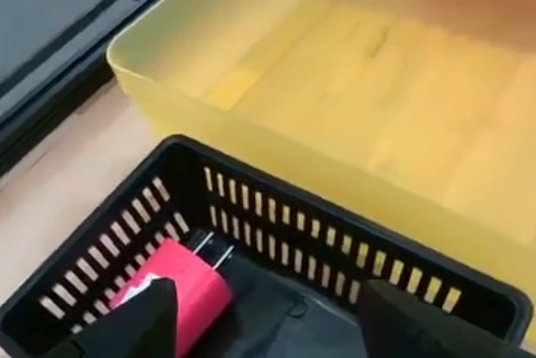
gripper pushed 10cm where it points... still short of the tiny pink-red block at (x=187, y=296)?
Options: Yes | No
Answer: No
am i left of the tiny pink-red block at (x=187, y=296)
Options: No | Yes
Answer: No
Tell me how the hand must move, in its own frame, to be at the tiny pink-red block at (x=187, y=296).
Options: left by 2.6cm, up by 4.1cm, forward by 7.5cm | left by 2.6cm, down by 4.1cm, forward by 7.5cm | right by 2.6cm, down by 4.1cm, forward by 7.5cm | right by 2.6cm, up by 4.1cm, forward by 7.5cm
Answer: left by 2.6cm, down by 4.1cm, forward by 7.5cm
